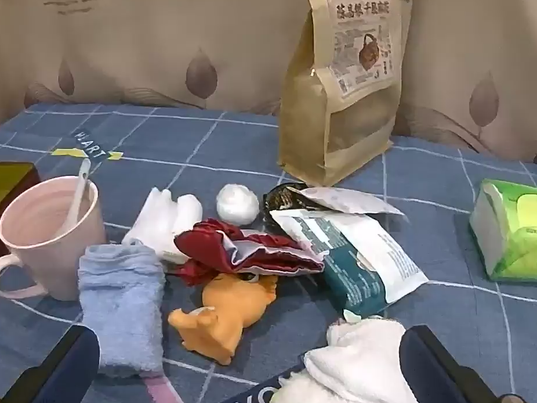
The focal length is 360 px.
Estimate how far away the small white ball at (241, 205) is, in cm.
36.0
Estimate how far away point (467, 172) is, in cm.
43.2
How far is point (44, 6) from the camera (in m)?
0.489
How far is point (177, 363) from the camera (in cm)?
25.0
